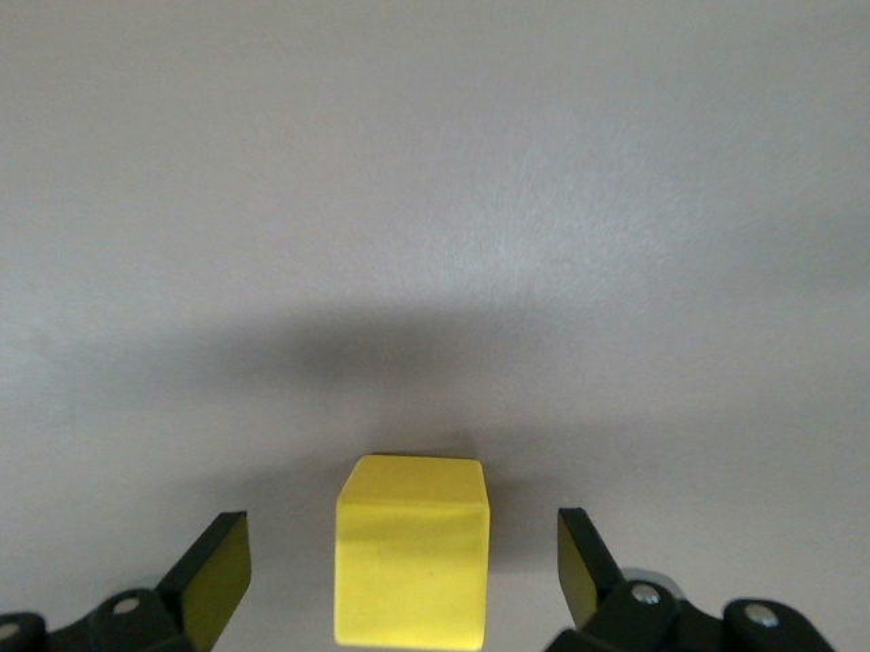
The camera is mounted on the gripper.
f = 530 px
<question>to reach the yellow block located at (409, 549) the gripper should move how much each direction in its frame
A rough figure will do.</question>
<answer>right by 0 cm / down by 1 cm / back by 0 cm</answer>
